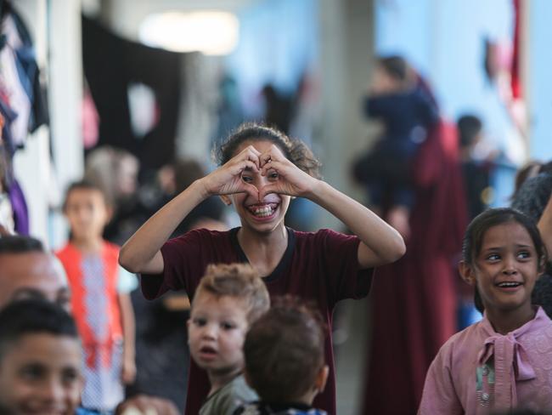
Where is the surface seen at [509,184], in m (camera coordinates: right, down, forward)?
(1.50, -0.14, 14.81)

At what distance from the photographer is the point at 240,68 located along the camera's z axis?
2802 centimetres

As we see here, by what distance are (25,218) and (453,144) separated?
7.03 m

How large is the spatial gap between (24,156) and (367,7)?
16907mm

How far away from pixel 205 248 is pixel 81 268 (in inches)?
184

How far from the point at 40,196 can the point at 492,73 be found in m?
4.58

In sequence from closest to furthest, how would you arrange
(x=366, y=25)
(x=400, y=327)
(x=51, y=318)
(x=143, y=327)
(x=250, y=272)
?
(x=51, y=318)
(x=250, y=272)
(x=143, y=327)
(x=400, y=327)
(x=366, y=25)

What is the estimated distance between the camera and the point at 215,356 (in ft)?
20.1

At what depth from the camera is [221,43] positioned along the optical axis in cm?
3066

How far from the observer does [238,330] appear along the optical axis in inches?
244

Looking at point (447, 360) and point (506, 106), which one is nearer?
point (447, 360)

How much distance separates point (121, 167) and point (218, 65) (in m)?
8.00

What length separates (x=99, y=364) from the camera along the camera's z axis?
1149 cm

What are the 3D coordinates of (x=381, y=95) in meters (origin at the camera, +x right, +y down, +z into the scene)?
(0.72, -0.76, 15.80)

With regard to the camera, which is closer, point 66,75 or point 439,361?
point 439,361

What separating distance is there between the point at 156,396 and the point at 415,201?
366 cm

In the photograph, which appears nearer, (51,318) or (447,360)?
(51,318)

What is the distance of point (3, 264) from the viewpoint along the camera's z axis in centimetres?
592

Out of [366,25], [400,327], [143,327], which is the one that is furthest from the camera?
[366,25]

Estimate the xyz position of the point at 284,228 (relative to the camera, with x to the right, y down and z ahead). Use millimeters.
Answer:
(27, 63, 7047)

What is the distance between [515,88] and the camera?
1328 centimetres

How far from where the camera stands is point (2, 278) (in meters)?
5.89

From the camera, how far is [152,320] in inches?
487
